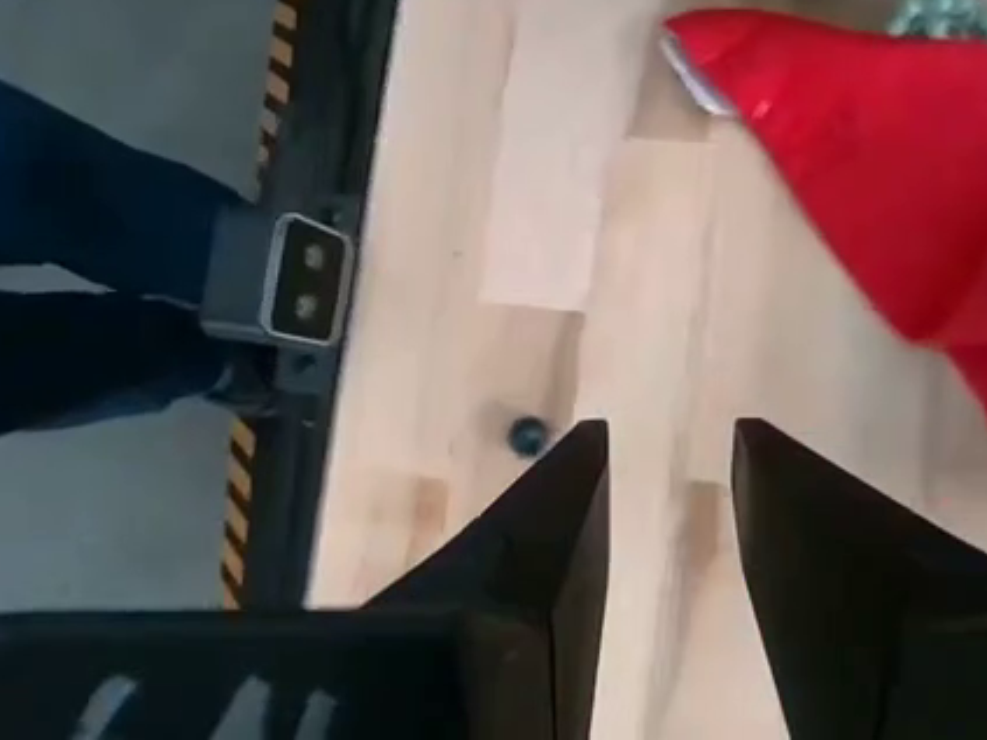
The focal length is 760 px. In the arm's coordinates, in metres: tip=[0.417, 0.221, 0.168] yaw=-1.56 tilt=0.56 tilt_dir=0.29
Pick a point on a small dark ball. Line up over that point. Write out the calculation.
Small dark ball: at (528, 433)
Where the gripper would land: (718, 451)
Gap right in the image ≈ -0.068 m
Gap up in the image ≈ 0.007 m
Image right, in the arm's axes = (cos(yaw), sin(yaw)) = (cos(-1.56), sin(-1.56)) = (0.011, -1.000)
Image up, in the arm's axes = (-sin(yaw), cos(yaw)) = (1.000, 0.011)
Move = gap right × image right + gap up × image up = -0.068 × (0.011, -1.000) + 0.007 × (1.000, 0.011) = (0.006, 0.068) m
Target = tip + move = (0.417, 0.221) + (0.006, 0.068) = (0.423, 0.289) m
Distance to move = √(0.006² + 0.068²) = 0.068 m
Lined up before the move (within 0.02 m)? 0.068 ≥ 0.02, so no
